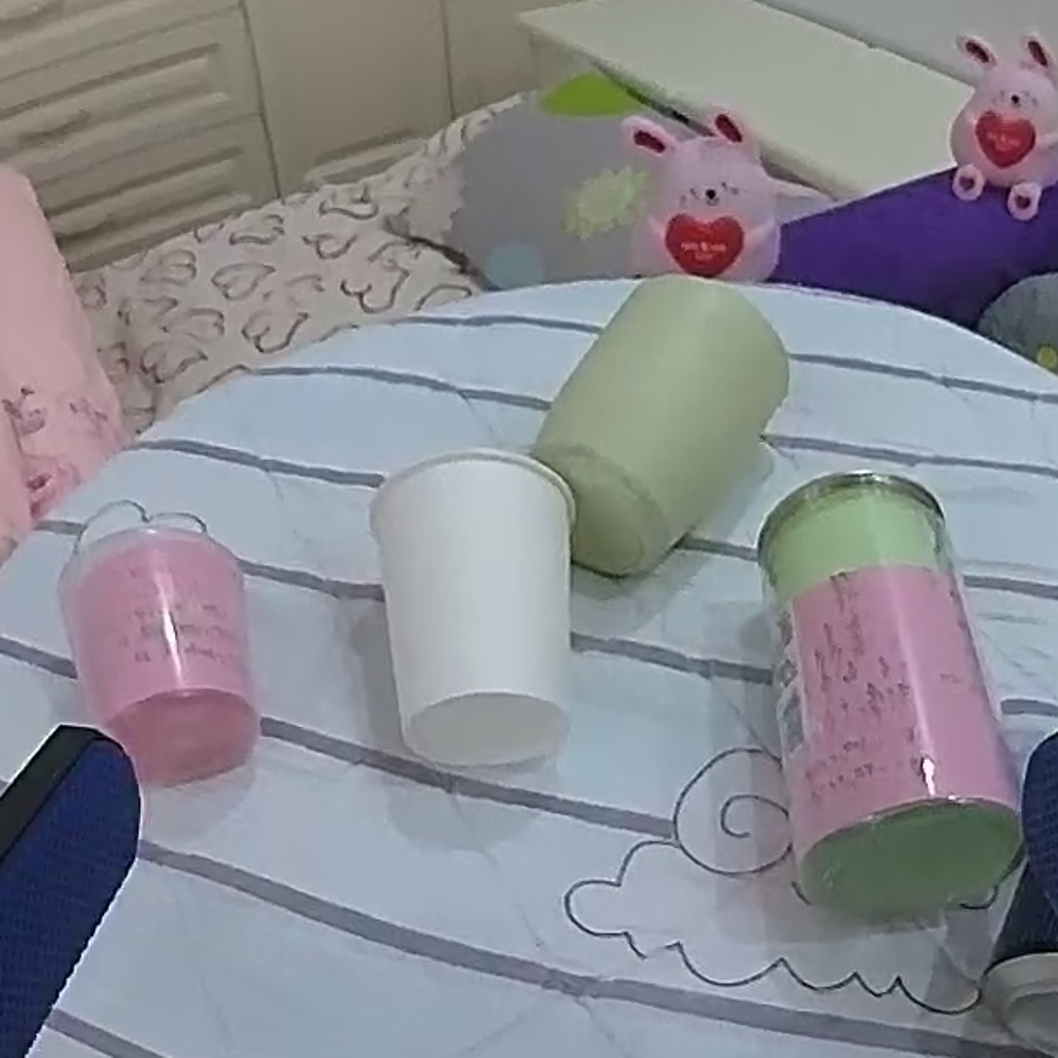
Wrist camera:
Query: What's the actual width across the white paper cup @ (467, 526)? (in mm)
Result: 57 mm
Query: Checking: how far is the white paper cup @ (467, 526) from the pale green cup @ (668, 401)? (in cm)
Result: 9.4 cm
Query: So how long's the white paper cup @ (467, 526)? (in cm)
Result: 10.4 cm
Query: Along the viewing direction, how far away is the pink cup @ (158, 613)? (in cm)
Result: 32.6 cm
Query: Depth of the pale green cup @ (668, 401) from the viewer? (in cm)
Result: 39.1 cm
